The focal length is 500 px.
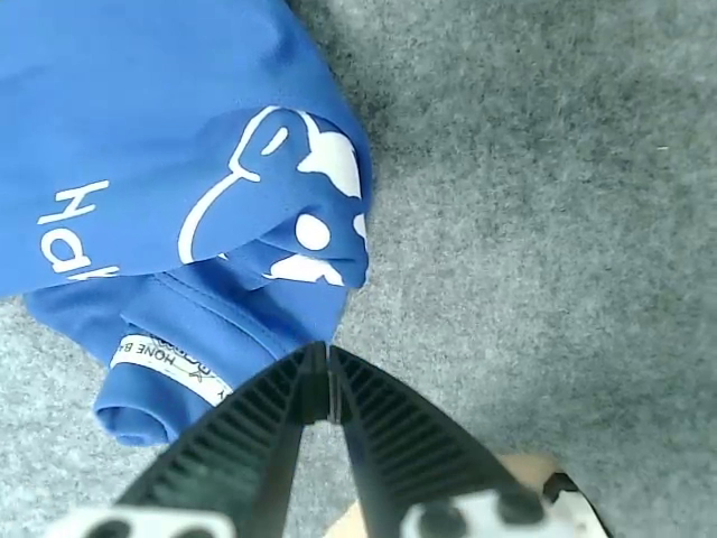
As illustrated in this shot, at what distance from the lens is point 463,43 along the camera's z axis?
18.3cm

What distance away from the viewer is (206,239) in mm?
146

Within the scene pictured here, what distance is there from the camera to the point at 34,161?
162 millimetres

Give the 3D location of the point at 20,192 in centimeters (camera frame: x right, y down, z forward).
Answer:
(-10.7, -2.5, 16.1)

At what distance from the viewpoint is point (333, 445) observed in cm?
22.9

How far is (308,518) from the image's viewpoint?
24.2 centimetres

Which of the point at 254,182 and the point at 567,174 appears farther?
the point at 567,174

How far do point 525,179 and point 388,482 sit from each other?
147 millimetres

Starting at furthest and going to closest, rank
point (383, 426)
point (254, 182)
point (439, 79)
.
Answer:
1. point (439, 79)
2. point (254, 182)
3. point (383, 426)

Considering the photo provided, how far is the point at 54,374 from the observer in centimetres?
22.9

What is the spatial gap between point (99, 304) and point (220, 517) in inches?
6.43

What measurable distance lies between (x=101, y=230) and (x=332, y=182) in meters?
0.07

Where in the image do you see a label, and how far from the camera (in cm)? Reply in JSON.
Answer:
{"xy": [169, 361], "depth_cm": 18.2}

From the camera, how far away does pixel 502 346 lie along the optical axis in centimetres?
21.5

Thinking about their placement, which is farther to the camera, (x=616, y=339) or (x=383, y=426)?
(x=616, y=339)

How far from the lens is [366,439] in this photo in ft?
0.30

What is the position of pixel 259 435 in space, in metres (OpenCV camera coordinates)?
(-0.018, 0.030, 0.093)

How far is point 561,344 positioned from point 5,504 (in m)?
0.28
